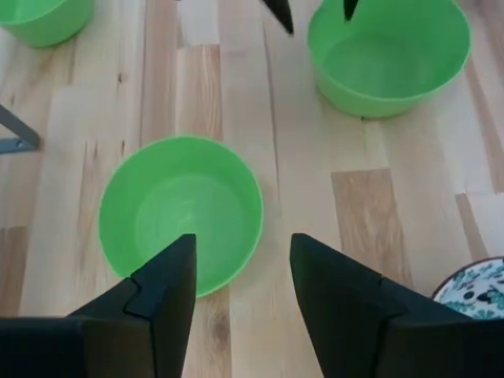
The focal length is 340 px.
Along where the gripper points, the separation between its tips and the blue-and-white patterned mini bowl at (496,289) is 82 mm.
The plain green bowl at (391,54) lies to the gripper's right.
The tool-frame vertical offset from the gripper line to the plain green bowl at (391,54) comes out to 69 mm up.
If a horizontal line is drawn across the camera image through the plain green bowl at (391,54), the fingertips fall below it.
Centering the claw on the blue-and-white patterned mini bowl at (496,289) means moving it 166 mm right and 74 mm down.
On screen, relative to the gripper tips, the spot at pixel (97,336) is lower.
